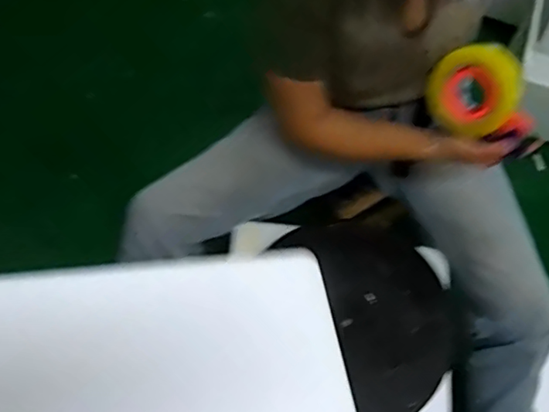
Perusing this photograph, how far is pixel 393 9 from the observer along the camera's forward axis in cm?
79.8

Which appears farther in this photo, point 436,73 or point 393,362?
point 393,362

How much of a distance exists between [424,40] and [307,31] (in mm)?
182

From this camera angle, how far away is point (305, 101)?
0.89 metres

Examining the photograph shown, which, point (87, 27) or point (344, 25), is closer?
point (344, 25)

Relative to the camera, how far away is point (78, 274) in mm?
426

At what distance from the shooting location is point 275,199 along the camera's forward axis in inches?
42.88

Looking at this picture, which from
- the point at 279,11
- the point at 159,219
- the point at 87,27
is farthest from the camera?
the point at 87,27

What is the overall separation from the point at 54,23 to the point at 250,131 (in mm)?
930

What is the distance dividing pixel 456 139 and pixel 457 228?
247 mm

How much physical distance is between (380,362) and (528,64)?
0.84m

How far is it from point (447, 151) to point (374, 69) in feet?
0.53

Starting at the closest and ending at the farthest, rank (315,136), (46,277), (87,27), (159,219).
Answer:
(46,277) → (315,136) → (159,219) → (87,27)

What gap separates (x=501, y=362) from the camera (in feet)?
3.27

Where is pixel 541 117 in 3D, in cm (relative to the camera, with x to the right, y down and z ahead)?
(61.5, -20.3, 130.6)

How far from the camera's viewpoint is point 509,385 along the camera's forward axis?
993 mm

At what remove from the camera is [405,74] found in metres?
0.88

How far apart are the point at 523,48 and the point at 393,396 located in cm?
89.8

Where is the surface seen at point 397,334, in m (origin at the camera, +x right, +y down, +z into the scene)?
(0.218, 0.227, 0.997)

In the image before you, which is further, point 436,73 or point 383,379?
point 383,379

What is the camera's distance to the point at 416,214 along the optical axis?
1.10m

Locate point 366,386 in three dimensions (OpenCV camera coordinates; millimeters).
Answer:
(160, 310, 968)

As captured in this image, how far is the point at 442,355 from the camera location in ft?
3.21
